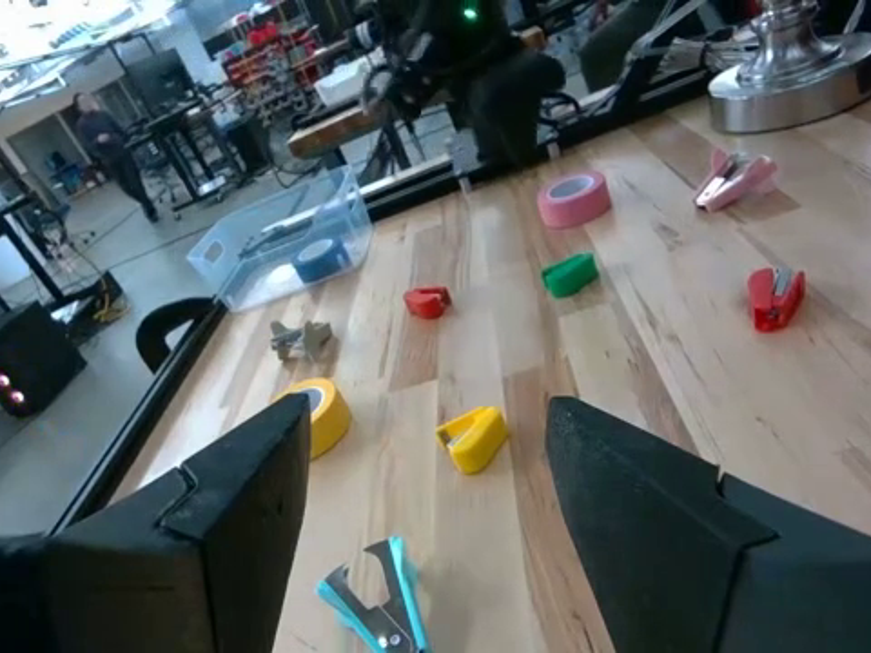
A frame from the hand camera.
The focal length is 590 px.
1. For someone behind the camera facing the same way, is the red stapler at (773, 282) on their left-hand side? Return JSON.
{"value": "no"}
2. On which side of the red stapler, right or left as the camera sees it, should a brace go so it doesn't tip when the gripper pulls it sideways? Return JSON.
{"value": "left"}
